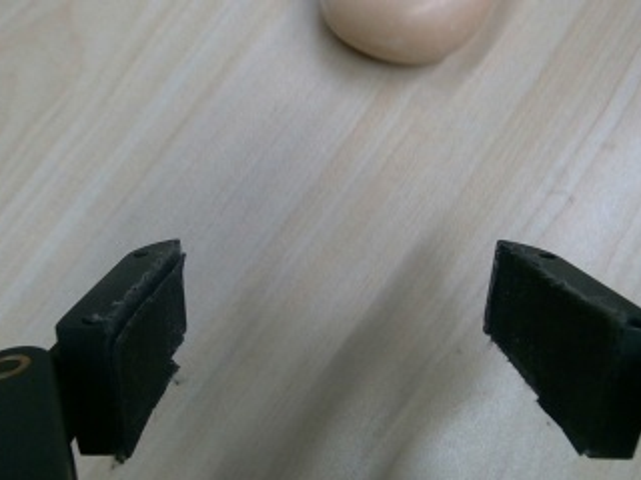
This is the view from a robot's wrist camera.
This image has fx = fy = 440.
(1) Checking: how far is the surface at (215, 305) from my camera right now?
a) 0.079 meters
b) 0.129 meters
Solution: b
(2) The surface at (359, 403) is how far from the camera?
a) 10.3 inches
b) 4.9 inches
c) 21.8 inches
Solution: b
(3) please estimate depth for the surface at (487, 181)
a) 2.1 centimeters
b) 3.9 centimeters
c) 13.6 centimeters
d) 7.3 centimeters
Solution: c
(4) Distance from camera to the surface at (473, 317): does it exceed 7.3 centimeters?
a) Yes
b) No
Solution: a
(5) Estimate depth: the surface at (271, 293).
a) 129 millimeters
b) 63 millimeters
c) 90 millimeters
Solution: a
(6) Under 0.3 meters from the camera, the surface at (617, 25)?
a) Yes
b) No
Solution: a
